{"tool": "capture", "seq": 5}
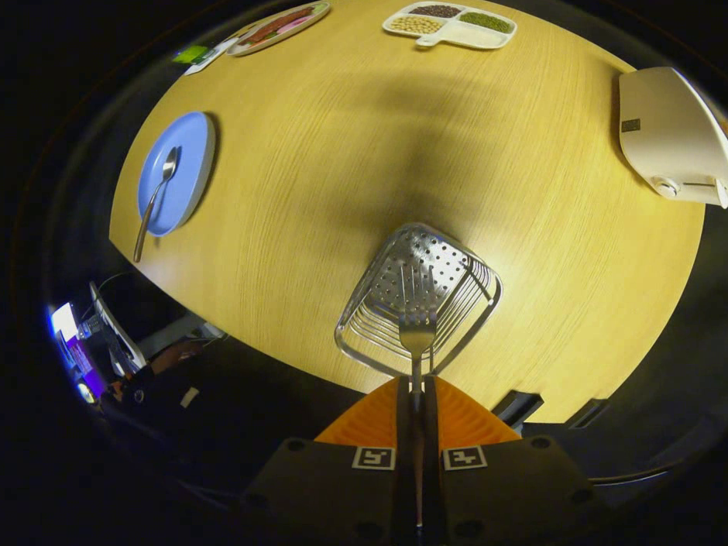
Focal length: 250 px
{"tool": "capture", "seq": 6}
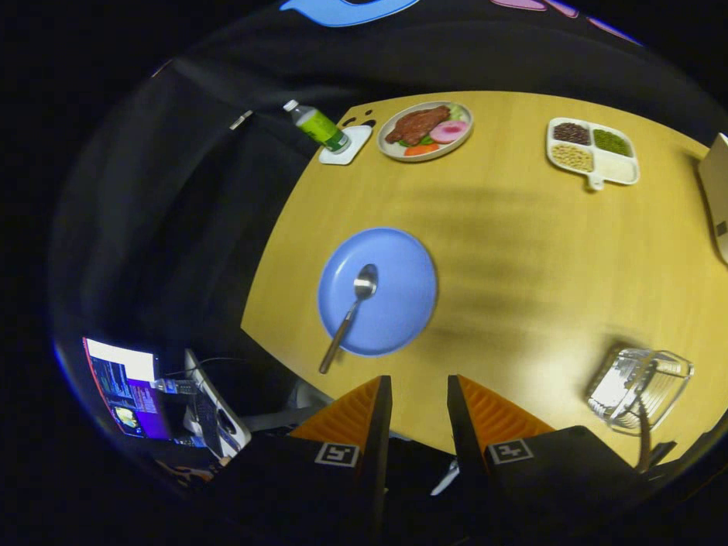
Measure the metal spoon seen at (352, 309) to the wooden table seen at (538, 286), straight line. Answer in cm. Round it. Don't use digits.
Twenty-seven centimetres

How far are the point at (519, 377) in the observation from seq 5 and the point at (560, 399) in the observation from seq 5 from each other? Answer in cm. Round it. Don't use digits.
Ten centimetres

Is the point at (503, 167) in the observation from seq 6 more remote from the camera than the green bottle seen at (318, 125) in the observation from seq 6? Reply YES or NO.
NO

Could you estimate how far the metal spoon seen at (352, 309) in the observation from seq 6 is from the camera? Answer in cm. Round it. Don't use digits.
Forty centimetres

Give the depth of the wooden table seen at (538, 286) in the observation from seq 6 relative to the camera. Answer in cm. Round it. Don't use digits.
Twenty-six centimetres

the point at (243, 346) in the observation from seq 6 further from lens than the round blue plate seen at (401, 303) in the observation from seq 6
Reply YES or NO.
YES

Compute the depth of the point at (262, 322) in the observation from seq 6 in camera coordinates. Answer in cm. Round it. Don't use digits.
Fifty-four centimetres

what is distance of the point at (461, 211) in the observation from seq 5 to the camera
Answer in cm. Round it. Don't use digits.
Twenty-one centimetres

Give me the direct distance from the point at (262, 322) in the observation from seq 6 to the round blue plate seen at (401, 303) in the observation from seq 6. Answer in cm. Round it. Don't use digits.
Thirty-five centimetres

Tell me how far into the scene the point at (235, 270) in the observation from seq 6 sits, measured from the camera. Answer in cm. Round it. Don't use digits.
Ninety-seven centimetres

